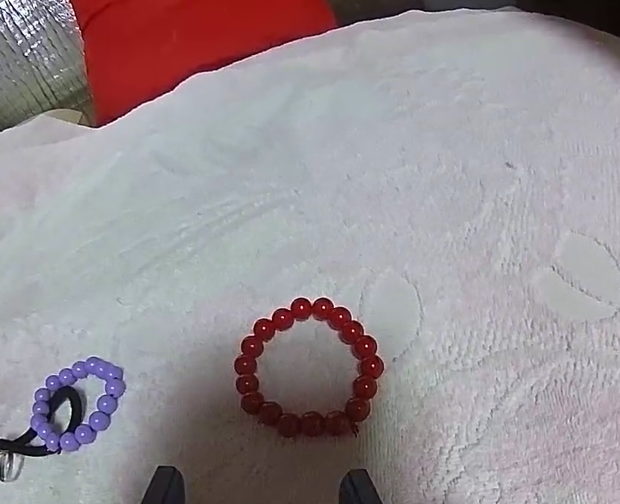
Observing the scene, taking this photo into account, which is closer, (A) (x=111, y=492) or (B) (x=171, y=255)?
(A) (x=111, y=492)

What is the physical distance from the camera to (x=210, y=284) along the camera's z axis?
23.8 centimetres

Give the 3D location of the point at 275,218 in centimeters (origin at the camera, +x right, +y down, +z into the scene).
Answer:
(-1.9, -2.0, 26.3)

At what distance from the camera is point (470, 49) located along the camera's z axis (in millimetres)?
379

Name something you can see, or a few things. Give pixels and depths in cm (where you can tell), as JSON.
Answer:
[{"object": "red bracelet", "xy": [308, 368]}, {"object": "bed cover", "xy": [548, 206], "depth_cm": 21.4}]

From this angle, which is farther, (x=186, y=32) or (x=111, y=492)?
(x=186, y=32)

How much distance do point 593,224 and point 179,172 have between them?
0.289 meters

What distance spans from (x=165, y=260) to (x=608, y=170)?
10.60 inches

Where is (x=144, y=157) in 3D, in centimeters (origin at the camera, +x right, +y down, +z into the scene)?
(-15.1, -9.4, 40.6)

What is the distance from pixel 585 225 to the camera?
0.655 feet

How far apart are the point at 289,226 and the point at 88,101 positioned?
0.857 meters

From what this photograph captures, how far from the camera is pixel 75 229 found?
35.1cm

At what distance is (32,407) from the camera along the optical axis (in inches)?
8.48

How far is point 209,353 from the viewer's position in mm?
204

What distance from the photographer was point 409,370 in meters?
0.172

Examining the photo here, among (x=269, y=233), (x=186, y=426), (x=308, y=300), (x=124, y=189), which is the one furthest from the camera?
(x=124, y=189)

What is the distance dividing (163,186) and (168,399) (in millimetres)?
200

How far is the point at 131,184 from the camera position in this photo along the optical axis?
369 mm
